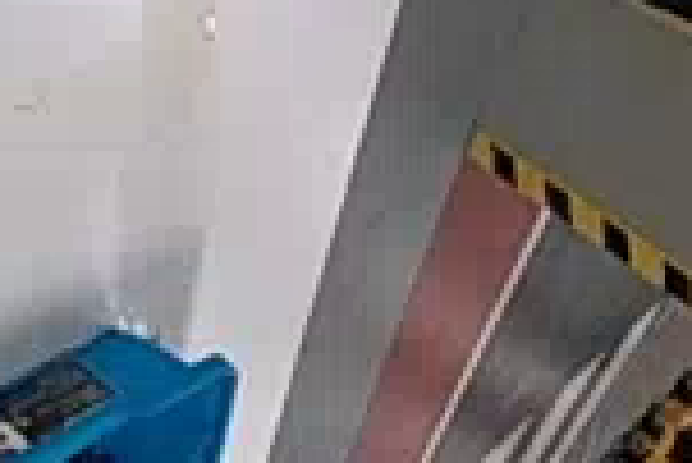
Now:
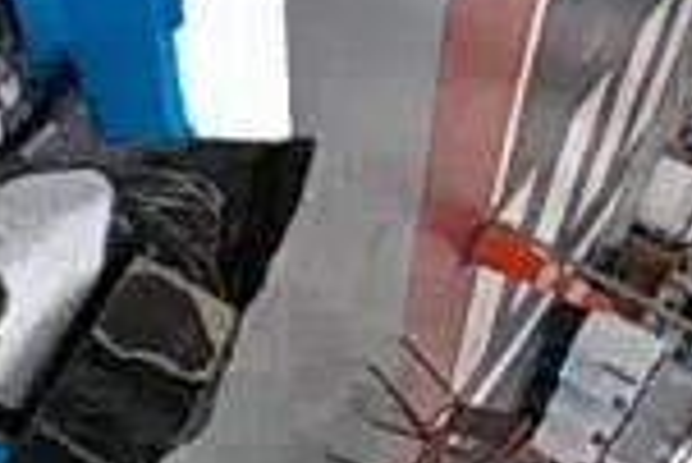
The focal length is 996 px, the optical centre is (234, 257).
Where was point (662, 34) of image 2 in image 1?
[580, 397]
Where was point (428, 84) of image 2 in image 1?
[360, 401]
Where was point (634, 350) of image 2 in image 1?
out of view
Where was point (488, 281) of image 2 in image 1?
out of view
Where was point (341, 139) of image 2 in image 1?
hidden
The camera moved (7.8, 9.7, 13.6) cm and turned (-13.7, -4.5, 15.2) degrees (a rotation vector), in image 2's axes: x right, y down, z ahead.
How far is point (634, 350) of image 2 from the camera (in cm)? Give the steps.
Match in image 1: out of view, so can't triangulate
Estimated depth: about 820.4 cm
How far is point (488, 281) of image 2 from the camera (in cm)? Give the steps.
Match in image 1: out of view, so can't triangulate
Estimated depth: about 579.5 cm
